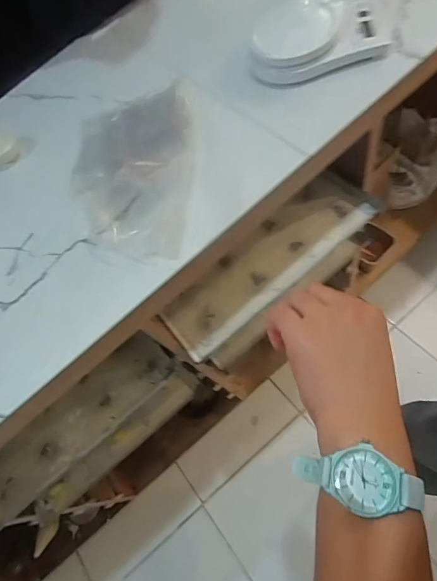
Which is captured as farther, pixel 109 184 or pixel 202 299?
pixel 202 299

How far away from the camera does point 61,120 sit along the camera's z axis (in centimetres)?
64.9

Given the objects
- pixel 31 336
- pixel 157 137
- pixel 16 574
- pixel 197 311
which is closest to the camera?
pixel 31 336

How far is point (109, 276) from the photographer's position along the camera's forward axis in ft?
1.619

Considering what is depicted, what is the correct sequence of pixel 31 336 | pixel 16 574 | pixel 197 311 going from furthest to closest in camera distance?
pixel 16 574
pixel 197 311
pixel 31 336

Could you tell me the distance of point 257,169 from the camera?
0.507m

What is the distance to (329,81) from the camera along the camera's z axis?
51.7 centimetres

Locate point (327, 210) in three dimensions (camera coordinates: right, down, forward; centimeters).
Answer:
(19.2, -14.1, 65.2)

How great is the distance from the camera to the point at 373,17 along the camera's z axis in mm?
523

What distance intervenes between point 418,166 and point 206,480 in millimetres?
1124

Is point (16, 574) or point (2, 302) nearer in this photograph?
point (2, 302)

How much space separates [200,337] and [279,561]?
2.502ft

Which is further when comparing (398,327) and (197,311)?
(398,327)

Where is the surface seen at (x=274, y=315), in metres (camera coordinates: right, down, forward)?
(0.040, 0.018, 0.266)

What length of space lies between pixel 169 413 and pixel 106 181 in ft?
1.491

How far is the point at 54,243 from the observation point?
1.746 feet

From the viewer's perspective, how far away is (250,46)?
571 millimetres

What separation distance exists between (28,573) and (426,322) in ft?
4.403

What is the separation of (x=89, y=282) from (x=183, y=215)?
15.6cm

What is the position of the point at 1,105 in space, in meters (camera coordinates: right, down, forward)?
(-0.417, -0.356, 0.704)

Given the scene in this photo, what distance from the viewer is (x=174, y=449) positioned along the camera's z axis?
42.42 inches

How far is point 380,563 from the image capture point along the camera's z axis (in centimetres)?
17.1

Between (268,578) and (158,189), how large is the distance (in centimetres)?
102.2
